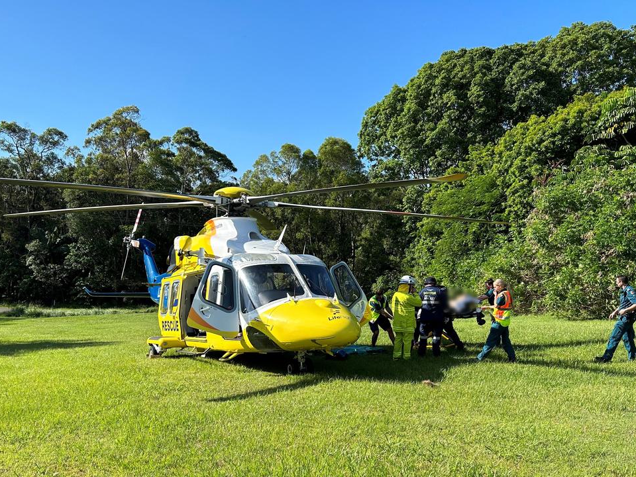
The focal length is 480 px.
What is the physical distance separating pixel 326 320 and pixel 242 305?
151 centimetres

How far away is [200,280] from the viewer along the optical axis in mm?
9288

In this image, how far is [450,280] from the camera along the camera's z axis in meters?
25.8

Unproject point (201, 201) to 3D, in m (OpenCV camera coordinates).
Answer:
(-2.34, -0.75, 9.54)

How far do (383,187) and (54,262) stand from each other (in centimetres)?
4042

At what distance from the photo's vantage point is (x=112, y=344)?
42.4ft

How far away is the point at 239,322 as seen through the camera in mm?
7588

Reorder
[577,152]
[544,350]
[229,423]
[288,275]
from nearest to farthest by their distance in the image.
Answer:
[229,423] < [288,275] < [544,350] < [577,152]

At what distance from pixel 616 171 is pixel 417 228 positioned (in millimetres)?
15466

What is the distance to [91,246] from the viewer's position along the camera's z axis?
38405mm

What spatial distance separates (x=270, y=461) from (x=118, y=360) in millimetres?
6482

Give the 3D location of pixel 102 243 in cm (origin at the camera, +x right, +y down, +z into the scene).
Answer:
(-1758, 40, 3854)

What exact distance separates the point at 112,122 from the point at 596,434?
41877 mm

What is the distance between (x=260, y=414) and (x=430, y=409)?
77.1 inches

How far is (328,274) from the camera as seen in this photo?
327 inches

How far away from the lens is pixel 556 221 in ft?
64.6

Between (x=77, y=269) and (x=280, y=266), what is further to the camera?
(x=77, y=269)

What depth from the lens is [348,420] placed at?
5273mm

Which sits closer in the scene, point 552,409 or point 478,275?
point 552,409

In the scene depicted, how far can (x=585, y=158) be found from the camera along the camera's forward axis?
20.2 metres

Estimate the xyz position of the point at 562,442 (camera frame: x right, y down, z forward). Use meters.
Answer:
(2.26, 1.89, 4.58)

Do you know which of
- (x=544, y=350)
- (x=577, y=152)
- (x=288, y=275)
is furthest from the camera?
(x=577, y=152)

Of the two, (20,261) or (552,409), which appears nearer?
(552,409)
